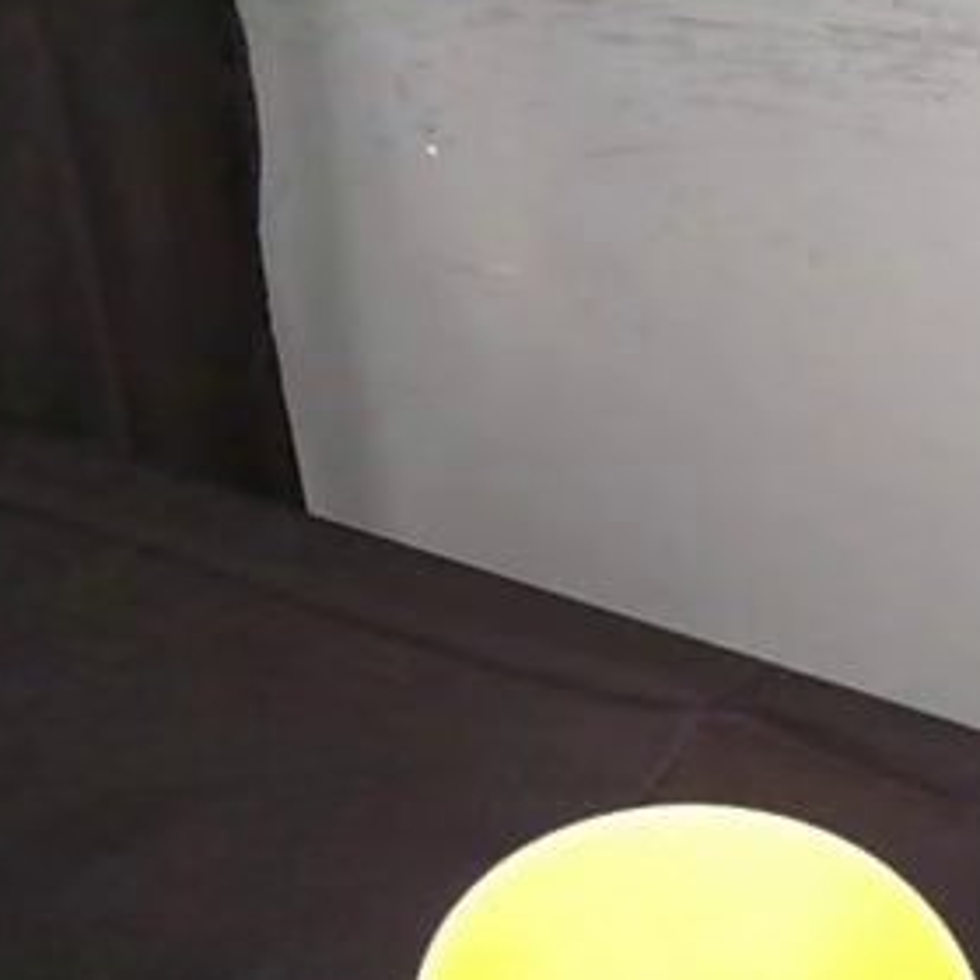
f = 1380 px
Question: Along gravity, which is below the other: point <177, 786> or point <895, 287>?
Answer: point <177, 786>

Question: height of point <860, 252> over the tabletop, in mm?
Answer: 51

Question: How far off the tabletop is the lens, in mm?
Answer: 257

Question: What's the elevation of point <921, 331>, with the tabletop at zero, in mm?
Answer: 19

